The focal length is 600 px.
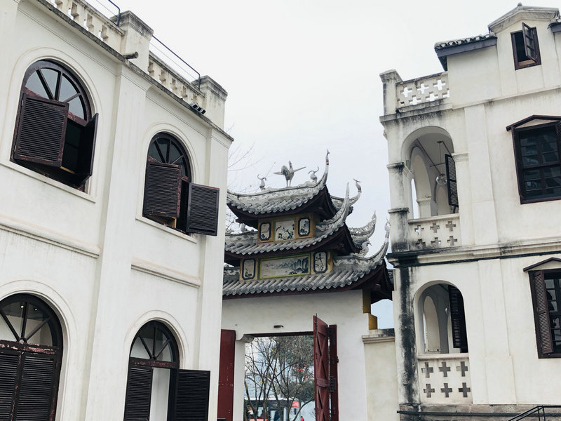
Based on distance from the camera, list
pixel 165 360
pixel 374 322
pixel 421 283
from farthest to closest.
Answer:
pixel 374 322
pixel 421 283
pixel 165 360

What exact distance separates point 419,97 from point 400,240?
348 cm

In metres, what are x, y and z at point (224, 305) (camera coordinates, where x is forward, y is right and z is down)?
(16.82, -1.55, 2.65)

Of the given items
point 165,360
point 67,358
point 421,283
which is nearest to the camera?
point 67,358

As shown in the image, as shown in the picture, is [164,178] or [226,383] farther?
[226,383]

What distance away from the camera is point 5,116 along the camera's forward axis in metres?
7.90

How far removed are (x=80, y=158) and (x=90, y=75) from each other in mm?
1408

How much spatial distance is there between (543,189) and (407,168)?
305cm

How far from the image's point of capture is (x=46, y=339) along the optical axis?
830cm

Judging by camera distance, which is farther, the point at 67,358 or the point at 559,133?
the point at 559,133

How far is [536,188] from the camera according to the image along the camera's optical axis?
12425mm

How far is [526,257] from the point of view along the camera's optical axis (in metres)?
12.0

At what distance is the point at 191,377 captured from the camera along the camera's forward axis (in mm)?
10519

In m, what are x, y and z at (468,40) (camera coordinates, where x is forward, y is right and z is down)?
(13.58, 4.24, -3.83)

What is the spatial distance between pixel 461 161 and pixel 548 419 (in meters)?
5.42

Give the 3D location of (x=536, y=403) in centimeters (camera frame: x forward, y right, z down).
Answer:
(1120, 476, 359)

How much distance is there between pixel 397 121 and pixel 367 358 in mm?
5629

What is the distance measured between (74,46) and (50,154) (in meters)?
1.99

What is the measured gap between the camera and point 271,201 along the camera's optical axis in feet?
58.3

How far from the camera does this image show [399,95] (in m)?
14.4

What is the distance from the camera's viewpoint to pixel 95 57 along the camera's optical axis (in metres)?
9.58

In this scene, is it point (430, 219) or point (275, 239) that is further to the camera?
point (275, 239)

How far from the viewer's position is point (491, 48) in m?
13.6
